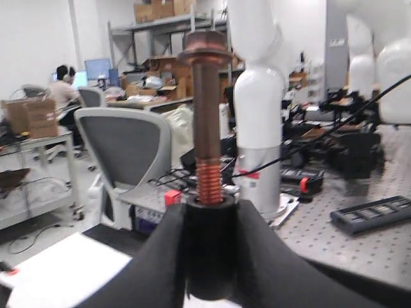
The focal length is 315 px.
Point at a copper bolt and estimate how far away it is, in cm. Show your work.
Position in the image: (207, 109)
Edge pixels: (205, 30), (205, 203)
Size in the image = 203 − 30 = 173 px
Physical size ≈ 5.6 cm
Distance = focal length × physical size ÷ size in the image = 315 × 5.6 ÷ 173 = 10.2 cm
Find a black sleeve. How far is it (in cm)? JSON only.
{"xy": [209, 276], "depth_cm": 10.2}
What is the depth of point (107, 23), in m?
4.211
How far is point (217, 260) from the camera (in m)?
0.102
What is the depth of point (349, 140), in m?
0.856
